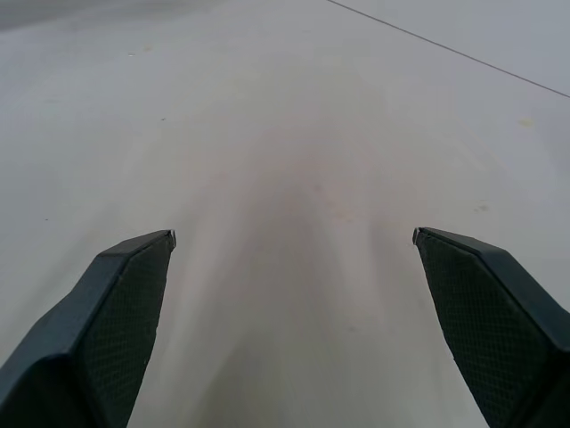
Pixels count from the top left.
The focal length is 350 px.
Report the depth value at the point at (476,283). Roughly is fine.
Its depth is about 0.07 m.

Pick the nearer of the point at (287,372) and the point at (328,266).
It's the point at (287,372).

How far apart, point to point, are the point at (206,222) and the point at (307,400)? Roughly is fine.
They're about 0.08 m apart.

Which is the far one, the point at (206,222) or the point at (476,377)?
The point at (206,222) lies farther out.

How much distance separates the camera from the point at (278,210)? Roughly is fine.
Estimated at 0.15 m.

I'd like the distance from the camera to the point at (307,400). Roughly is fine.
Estimated at 0.10 m.

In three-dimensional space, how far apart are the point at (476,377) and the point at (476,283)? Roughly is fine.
approx 0.02 m

